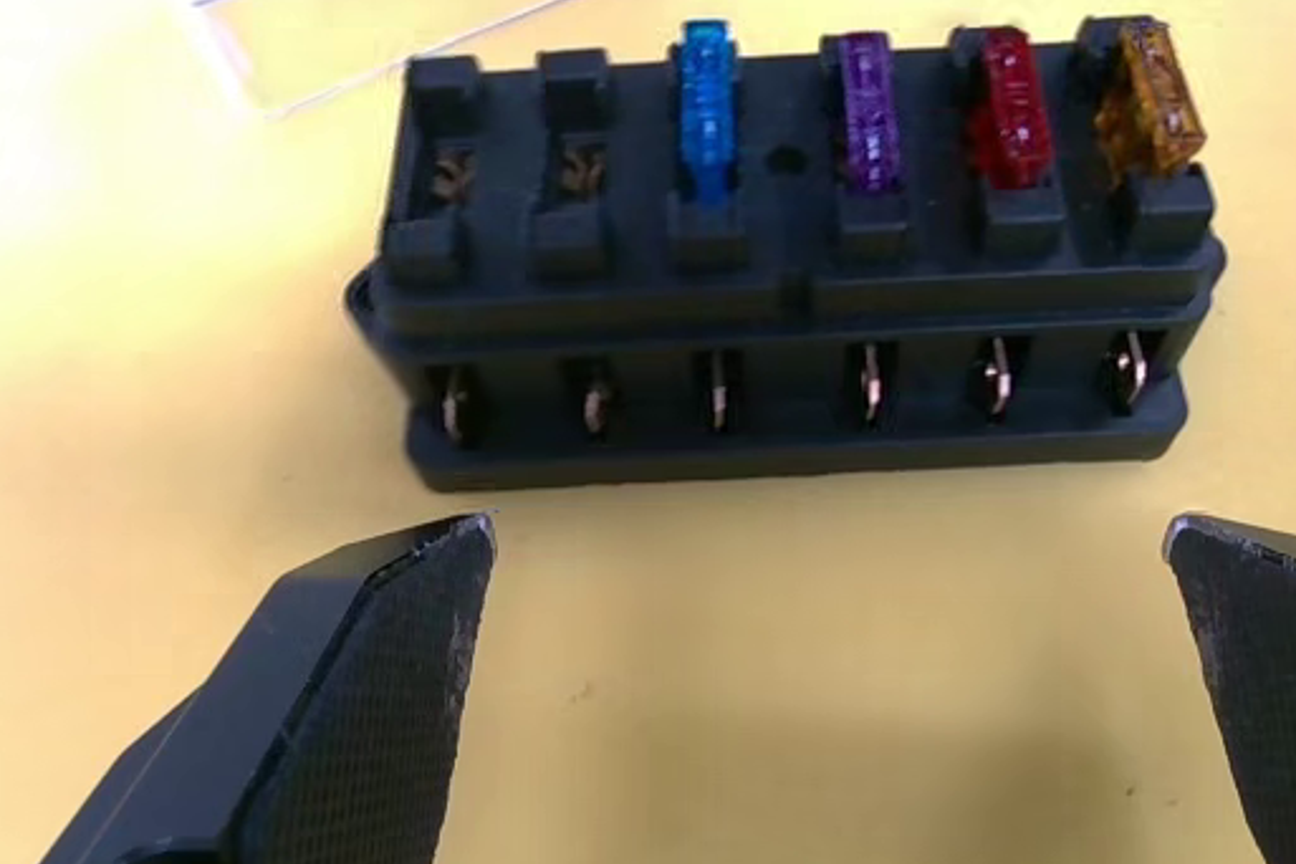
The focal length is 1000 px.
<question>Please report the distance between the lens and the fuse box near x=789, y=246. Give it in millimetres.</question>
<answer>108 millimetres</answer>
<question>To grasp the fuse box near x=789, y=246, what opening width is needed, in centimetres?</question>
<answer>5.0 centimetres</answer>
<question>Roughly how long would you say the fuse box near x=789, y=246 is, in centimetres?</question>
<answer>9.1 centimetres</answer>
